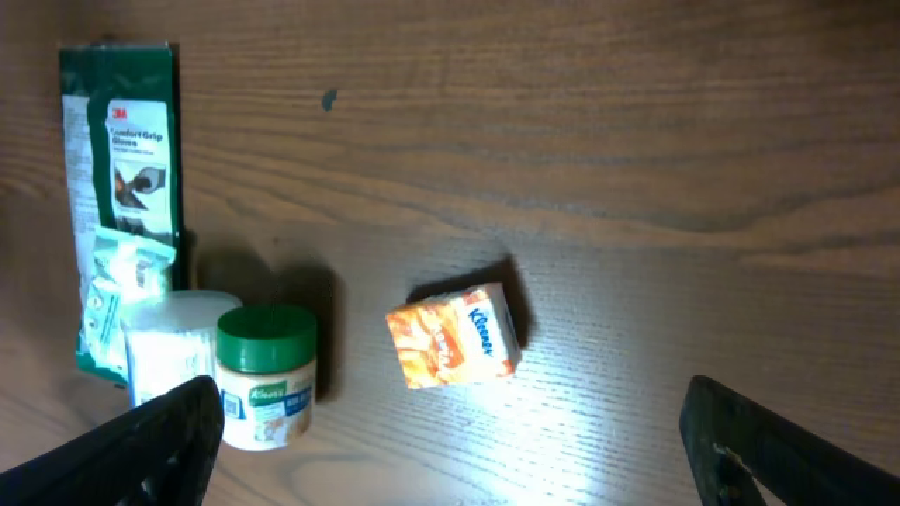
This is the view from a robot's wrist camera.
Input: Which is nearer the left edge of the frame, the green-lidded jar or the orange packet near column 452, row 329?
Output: the green-lidded jar
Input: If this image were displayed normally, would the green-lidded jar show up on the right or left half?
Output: left
